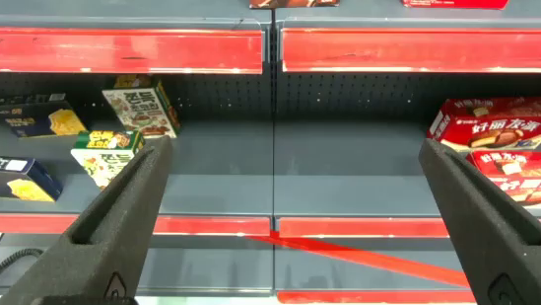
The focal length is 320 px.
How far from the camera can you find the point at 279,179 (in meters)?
0.71

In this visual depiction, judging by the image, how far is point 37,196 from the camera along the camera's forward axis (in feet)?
2.20

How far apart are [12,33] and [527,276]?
0.41m

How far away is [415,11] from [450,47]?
5.1 centimetres

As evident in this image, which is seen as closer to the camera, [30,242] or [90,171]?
[90,171]

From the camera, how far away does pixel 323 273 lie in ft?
3.13

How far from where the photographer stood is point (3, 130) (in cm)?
79.4

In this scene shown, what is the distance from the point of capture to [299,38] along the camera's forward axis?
31.4cm

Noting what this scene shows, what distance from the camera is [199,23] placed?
12.46 inches

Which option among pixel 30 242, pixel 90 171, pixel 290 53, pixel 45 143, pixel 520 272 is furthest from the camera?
pixel 30 242

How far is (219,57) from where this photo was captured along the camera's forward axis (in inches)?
12.77

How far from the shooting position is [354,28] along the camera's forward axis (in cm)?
31.5

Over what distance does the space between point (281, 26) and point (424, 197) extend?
1.735 ft

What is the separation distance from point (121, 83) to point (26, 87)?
28.1cm

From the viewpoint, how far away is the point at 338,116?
2.647ft

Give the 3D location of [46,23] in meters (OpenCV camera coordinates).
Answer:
(-0.209, -0.121, 0.317)

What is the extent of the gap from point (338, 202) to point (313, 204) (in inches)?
2.02

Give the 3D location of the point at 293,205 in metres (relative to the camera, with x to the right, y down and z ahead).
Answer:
(0.049, 0.107, 0.672)

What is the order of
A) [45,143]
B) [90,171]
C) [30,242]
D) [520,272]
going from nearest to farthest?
[520,272] → [90,171] → [45,143] → [30,242]

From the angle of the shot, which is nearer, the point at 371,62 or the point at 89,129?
the point at 371,62

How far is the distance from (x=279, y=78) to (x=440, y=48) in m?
0.43

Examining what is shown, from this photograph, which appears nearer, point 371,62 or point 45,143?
point 371,62

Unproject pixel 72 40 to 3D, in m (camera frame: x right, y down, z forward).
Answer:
(-0.186, -0.105, 0.318)
